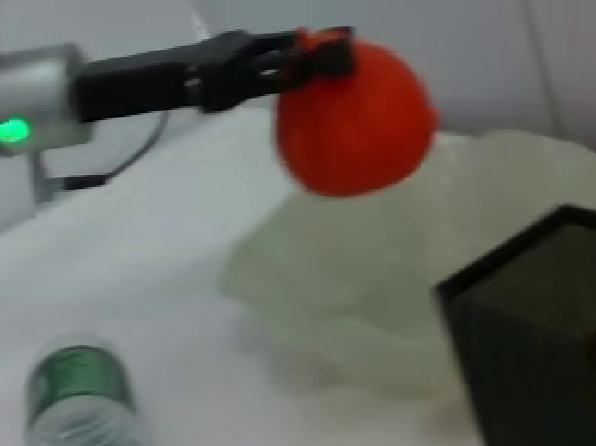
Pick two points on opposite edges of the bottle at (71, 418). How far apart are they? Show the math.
Actual size ≈ 5.8 cm
Opposite edges: (28, 418), (141, 418)
Size in the image = 141 − 28 = 113 px
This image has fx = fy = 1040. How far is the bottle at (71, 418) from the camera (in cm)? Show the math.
Depth = focal length × actual size / size in the image = 1040 × 5.8 / 113 = 53.4 cm
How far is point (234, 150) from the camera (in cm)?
96.5
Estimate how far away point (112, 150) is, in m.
1.042
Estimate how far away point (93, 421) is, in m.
0.518
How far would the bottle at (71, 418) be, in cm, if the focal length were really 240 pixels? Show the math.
Depth = focal length × actual size / size in the image = 240 × 5.8 / 113 = 12.3 cm
